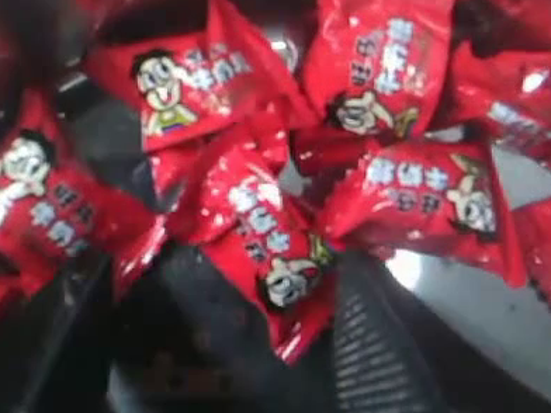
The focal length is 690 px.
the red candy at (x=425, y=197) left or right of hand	right
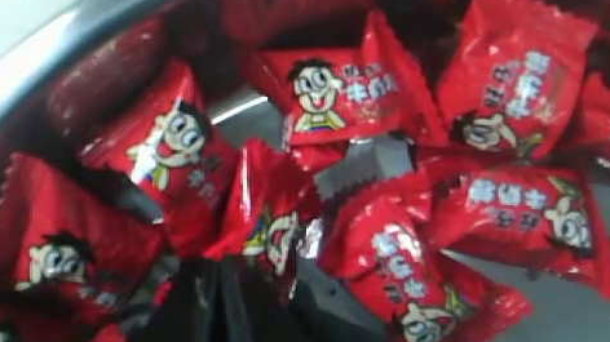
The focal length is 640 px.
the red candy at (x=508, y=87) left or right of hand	right
